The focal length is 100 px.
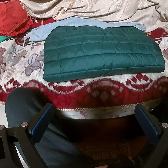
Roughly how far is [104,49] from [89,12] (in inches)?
17.15

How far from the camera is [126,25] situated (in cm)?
50.3

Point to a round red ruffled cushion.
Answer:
(6, 18)

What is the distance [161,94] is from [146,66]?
154 mm

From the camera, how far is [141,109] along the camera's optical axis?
0.287ft

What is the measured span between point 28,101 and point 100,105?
22.1 cm

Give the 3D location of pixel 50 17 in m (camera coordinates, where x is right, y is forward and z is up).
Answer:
(-0.250, 0.522, 0.452)

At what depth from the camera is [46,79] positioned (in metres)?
0.29

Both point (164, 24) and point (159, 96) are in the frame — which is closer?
point (159, 96)

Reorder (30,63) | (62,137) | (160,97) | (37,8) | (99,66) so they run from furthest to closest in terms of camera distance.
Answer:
(37,8) > (30,63) > (160,97) > (99,66) > (62,137)

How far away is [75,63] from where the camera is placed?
27.4cm

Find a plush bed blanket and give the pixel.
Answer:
(11, 57)

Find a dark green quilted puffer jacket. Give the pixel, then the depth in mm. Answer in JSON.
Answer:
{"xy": [101, 53], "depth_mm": 265}

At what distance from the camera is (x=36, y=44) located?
0.46m

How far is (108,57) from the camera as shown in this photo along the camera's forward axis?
0.859ft

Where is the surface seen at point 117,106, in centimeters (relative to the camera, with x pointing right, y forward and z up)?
(11.5, 31.0, -7.7)

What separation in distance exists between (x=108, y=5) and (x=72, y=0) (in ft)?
0.82

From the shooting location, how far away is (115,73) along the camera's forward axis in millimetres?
293

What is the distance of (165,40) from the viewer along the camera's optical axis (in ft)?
1.36

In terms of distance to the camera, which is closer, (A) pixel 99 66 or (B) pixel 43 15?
(A) pixel 99 66
